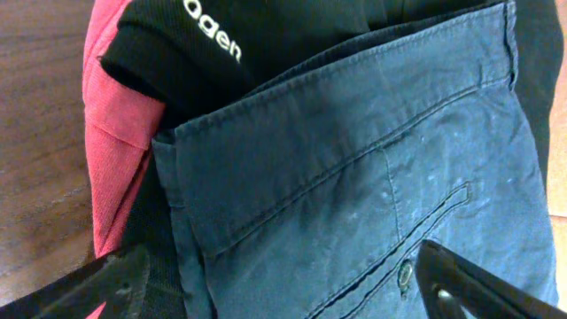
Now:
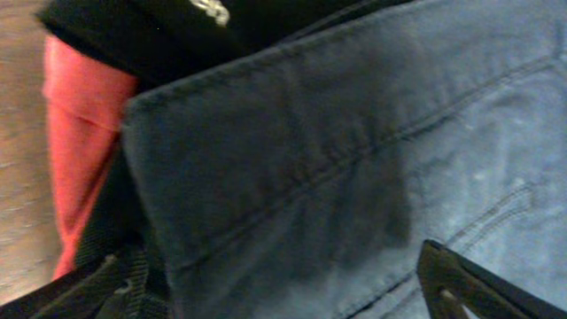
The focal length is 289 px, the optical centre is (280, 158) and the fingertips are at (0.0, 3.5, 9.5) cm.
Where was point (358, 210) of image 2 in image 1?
[345, 207]
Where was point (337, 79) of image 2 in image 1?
[327, 106]
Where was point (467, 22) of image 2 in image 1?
[417, 60]
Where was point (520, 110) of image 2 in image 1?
[456, 125]
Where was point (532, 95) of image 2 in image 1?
[465, 114]
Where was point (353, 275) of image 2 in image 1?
[343, 261]
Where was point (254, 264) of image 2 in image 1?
[269, 252]
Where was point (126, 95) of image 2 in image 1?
[156, 119]
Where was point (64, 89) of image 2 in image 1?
[104, 114]
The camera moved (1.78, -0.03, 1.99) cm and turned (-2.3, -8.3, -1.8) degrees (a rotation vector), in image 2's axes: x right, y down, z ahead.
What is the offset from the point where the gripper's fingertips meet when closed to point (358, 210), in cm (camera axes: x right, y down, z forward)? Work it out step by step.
In image 1: (345, 207)
Lens distortion: small
Without the rotation = (345, 207) rotated by (2.3, 8.3, 1.8) degrees = (389, 200)
Disparity in x = 389 - 358 = 31 px
Pixels from centre = 389 - 280 = 109 px
Depth = (focal length * move right - pixels from centre * move ahead) / disparity = (289 * 1.78 - 109 * 1.99) / 31 = (514.42 - 216.91) / 31 = 297.51 / 31 = 9.6 cm
Right of the camera = (x - centre x) * depth / focal length = (358 - 280) * 9.6 / 289 = 2.6 cm
Down from the camera = (y - centre y) * depth / focal length = (210 - 158) * 9.6 / 289 = 1.7 cm
From the fingertips = (right, down, depth) - fingertips = (2.6, 1.7, 9.6) - (0.0, 3.5, 9.5) = (2.6, -1.8, 0.1) cm
Would the fingertips close on that exact spot? maybe
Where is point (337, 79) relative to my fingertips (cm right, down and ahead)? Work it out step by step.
In image 1: (327, 106)
Lens distortion: small
Without the rotation = (327, 106) rotated by (2.3, 8.3, 1.8) degrees = (374, 94)
Disparity in x = 374 - 337 = 37 px
Pixels from centre = 374 - 280 = 94 px
Depth = (focal length * move right - pixels from centre * move ahead) / disparity = (289 * 1.78 - 94 * 1.99) / 37 = (514.42 - 187.06) / 37 = 327.36 / 37 = 8.8 cm
Right of the camera = (x - centre x) * depth / focal length = (337 - 280) * 8.8 / 289 = 1.7 cm
Down from the camera = (y - centre y) * depth / focal length = (79 - 158) * 8.8 / 289 = -2.4 cm
From the fingertips = (right, down, depth) - fingertips = (1.7, -2.4, 8.8) - (0.0, 3.5, 9.5) = (1.7, -5.9, -0.7) cm
Would the fingertips close on that exact spot? no
